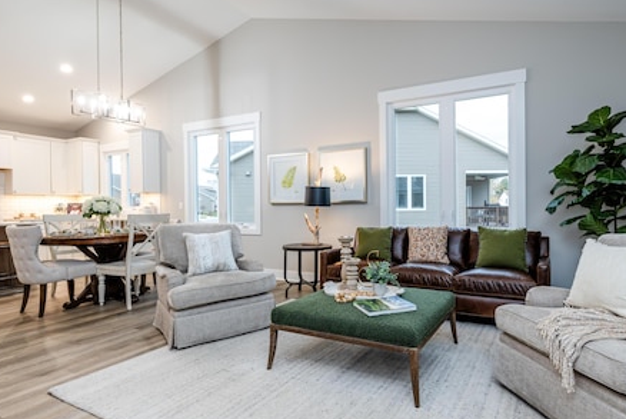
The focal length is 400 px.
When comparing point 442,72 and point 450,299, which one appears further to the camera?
point 442,72

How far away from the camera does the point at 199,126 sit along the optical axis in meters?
6.91

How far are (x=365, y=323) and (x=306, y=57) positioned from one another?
4.41m

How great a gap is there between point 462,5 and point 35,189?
7.82 m

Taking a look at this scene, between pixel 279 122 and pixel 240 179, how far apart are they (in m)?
1.21

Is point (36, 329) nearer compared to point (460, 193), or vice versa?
point (36, 329)

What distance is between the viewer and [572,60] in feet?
13.1

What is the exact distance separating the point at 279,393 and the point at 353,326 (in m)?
0.59

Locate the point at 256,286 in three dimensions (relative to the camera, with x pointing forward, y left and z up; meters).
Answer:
(3.64, 0.49, -0.68)

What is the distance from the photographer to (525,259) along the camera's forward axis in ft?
12.5

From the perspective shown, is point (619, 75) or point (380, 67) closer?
point (619, 75)

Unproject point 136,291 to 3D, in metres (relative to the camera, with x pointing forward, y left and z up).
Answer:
(5.00, 2.07, -0.97)

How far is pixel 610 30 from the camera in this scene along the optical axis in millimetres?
3812

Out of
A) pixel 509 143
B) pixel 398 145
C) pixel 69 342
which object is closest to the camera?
pixel 69 342

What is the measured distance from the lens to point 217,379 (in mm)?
2667

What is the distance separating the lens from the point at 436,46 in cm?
477

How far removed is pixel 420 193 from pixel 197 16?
4107 mm

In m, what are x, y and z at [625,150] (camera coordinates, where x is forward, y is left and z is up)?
(3.04, -2.50, 0.47)

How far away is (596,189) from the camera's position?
319 cm

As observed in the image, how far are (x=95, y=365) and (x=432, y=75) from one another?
445 centimetres

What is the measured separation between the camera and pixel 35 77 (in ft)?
21.4

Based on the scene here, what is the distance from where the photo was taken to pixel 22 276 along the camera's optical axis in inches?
169

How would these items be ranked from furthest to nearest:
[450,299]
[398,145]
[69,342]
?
[398,145] → [69,342] → [450,299]
